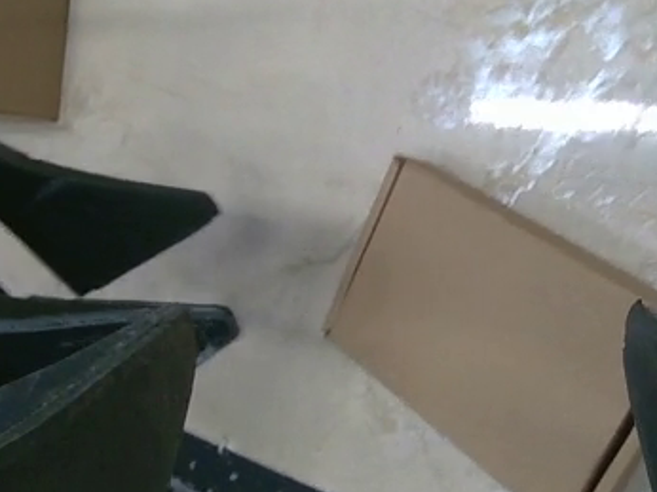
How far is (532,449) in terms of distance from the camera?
252mm

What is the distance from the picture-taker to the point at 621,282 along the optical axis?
0.239 meters

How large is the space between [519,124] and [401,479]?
0.160 meters

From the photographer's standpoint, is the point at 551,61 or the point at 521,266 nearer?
the point at 521,266

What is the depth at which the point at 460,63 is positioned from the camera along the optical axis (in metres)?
0.310

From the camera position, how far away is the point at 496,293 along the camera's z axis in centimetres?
26.4

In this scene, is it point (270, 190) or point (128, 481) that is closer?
point (128, 481)

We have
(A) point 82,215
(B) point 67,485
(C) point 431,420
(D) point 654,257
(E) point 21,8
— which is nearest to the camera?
(B) point 67,485

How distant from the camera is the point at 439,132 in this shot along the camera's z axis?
31.6 centimetres

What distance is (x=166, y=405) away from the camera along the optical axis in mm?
135

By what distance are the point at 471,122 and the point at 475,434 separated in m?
0.125

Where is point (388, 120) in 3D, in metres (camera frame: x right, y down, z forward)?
(0.027, -0.056, 0.335)

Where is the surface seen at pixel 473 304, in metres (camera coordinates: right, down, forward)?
(0.053, 0.022, 0.270)

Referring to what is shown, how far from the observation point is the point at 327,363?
35.6 centimetres

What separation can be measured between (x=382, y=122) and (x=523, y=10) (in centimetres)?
8.0

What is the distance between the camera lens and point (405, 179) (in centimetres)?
29.4

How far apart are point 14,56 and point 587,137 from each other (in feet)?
1.251

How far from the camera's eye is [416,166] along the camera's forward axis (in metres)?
0.293

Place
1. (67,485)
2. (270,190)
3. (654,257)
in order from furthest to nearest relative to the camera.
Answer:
1. (270,190)
2. (654,257)
3. (67,485)

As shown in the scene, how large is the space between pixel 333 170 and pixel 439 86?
0.068m

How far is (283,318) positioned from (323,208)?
0.059m

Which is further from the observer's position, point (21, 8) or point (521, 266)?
point (21, 8)

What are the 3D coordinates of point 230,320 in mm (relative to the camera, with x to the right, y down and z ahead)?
(-33, 25, 264)
